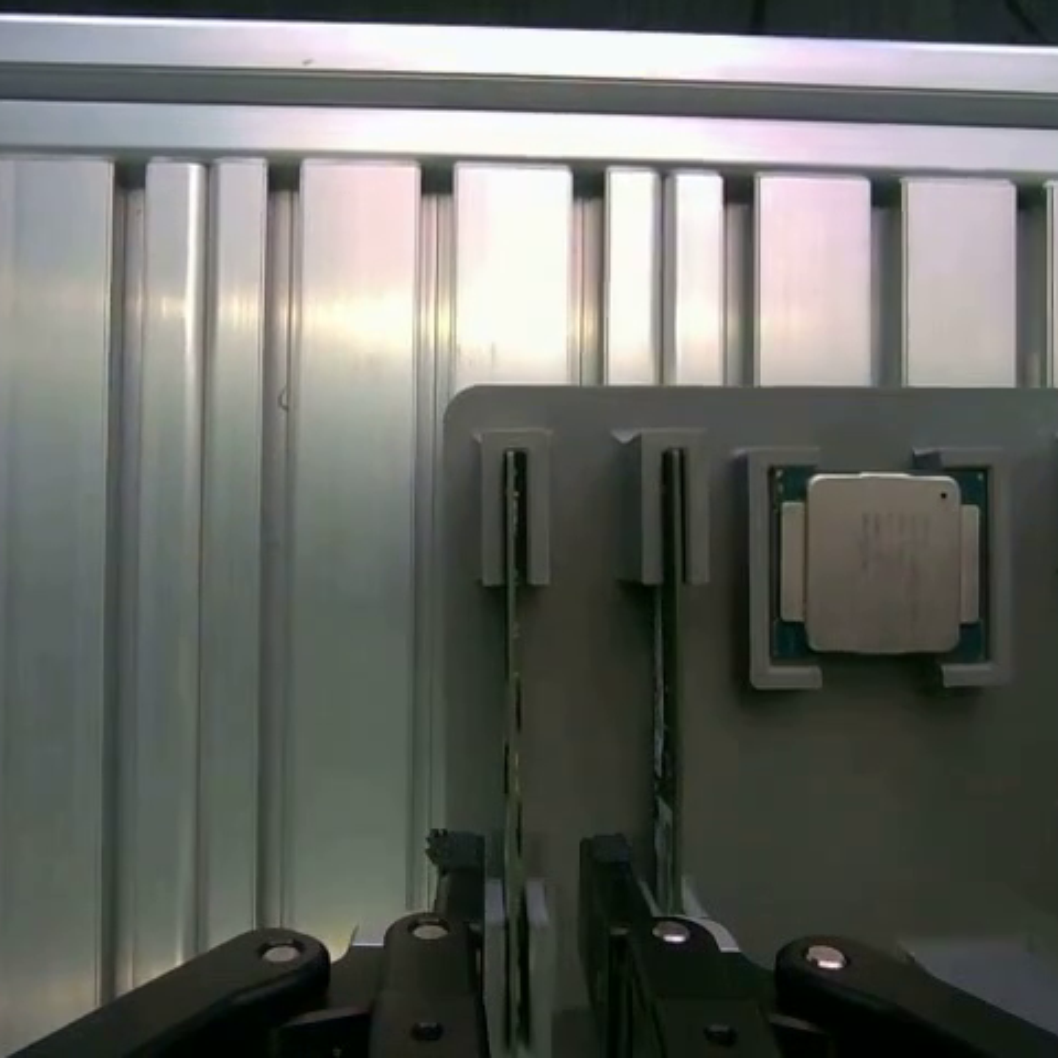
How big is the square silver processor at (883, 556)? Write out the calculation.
True size: about 4.3 cm
Edges: (883, 474), (883, 653)
Size in the image = 653 - 474 = 179 px
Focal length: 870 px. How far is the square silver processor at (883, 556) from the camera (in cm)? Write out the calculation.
Depth = focal length * true size / size in the image = 870 * 4.3 / 179 = 20.9 cm
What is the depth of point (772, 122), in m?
0.230
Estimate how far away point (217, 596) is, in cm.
22.3
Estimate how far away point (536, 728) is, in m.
0.215
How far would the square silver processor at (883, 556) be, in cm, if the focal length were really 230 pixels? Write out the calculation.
Depth = focal length * true size / size in the image = 230 * 4.3 / 179 = 5.5 cm
